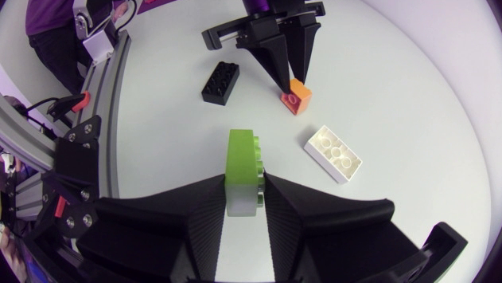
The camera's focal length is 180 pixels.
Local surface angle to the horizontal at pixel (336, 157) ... 2°
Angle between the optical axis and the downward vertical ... 25°
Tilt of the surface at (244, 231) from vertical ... 90°
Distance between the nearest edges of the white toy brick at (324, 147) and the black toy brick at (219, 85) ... 4.3 inches
